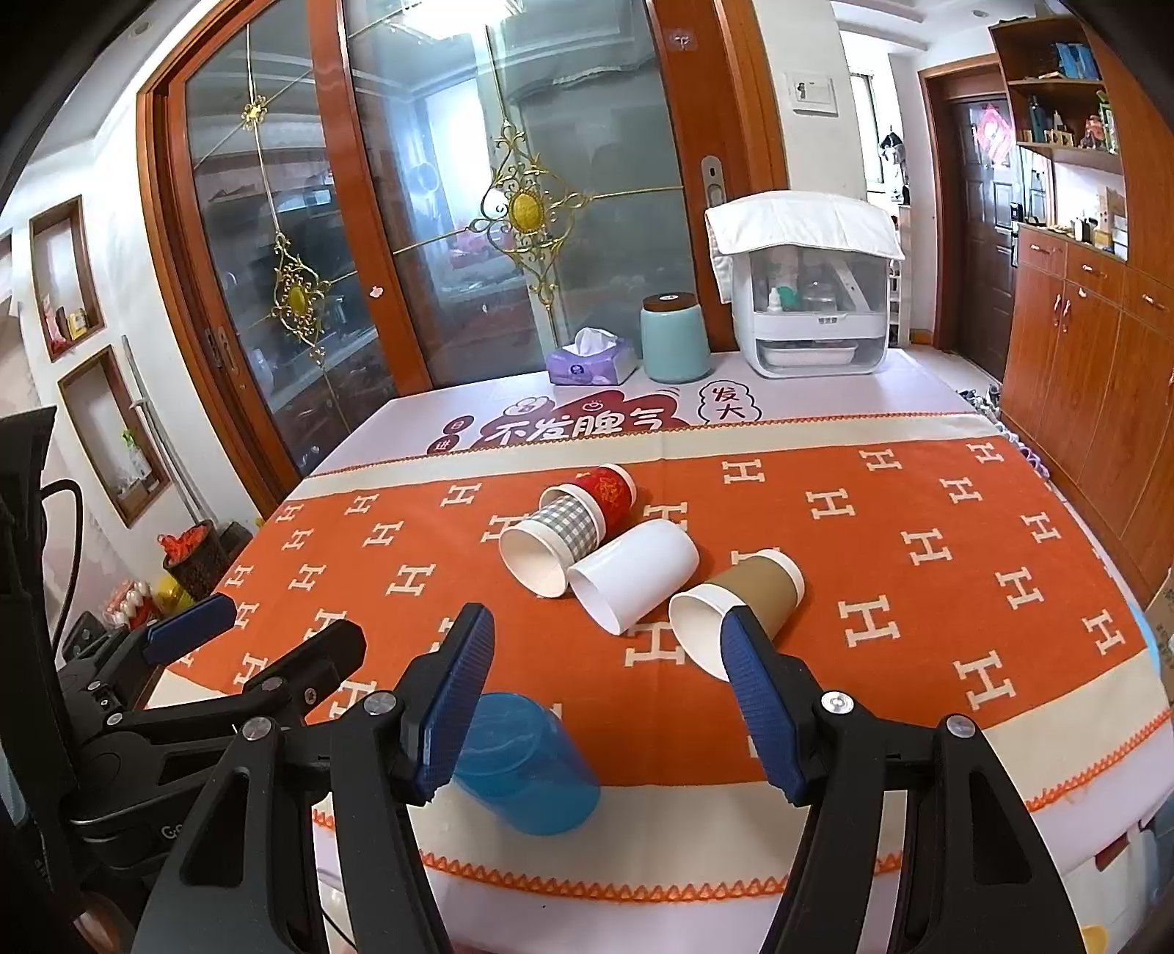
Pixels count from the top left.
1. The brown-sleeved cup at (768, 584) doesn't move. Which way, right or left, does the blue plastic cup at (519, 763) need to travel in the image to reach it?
Right.
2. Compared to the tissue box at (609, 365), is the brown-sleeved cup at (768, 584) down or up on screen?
Down.
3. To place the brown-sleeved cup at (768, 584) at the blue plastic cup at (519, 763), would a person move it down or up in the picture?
Down.
